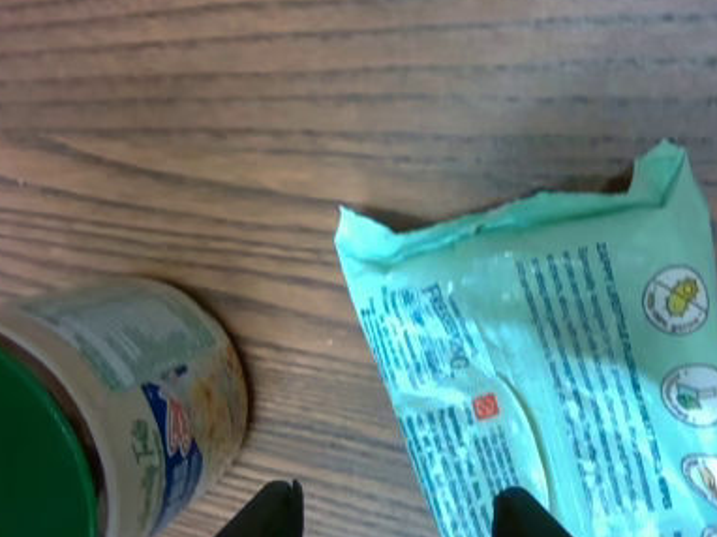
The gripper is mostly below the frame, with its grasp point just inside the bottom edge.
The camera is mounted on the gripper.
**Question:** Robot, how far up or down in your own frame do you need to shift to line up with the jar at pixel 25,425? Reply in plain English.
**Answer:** In the wrist camera image, the vertical offset of the jar at pixel 25,425 from the gripper's pointing line is 0.6 cm up.

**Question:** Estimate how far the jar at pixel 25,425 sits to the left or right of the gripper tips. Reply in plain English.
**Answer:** Seen from the wrist camera, the jar at pixel 25,425 is offset from the fingertips by 6.5 cm to the left.

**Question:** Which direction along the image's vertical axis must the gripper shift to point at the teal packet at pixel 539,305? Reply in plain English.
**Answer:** In this camera frame, the fingers aim at the teal packet at pixel 539,305 once they move up.

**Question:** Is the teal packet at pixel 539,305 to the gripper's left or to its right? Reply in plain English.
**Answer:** Relative to the gripper, the teal packet at pixel 539,305 is on the right.

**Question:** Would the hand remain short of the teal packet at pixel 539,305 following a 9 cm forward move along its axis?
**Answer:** no

